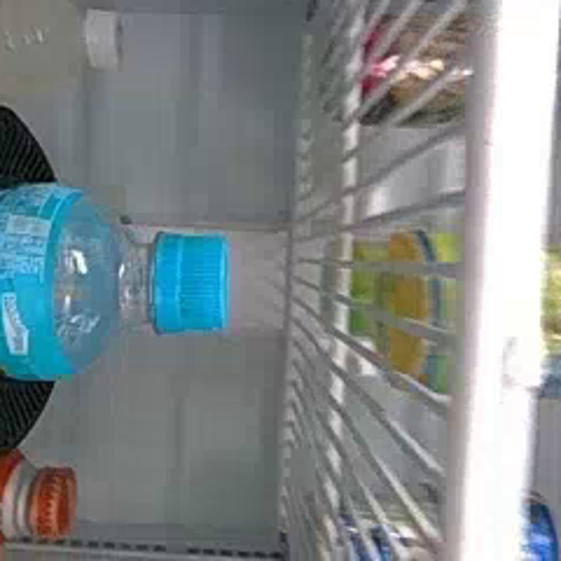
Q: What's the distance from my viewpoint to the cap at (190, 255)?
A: In camera coordinates, the cap at (190, 255) has a depth of 16 centimeters.
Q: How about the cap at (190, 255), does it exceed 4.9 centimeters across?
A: Nope.
